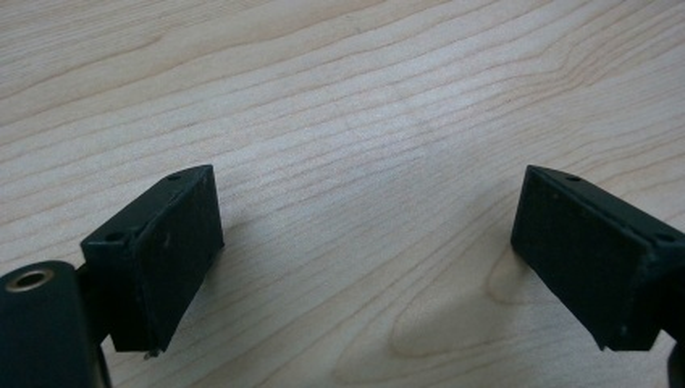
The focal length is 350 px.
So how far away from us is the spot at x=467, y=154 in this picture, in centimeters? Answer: Roughly 11 centimeters.
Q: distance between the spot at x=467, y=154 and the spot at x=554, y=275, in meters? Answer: Roughly 0.05 meters.
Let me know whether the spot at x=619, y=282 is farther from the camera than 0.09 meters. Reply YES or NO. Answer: NO.
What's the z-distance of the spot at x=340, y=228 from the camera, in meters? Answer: Roughly 0.10 meters.
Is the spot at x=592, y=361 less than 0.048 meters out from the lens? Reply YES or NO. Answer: NO.
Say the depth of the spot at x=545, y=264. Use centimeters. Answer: Roughly 8 centimeters.
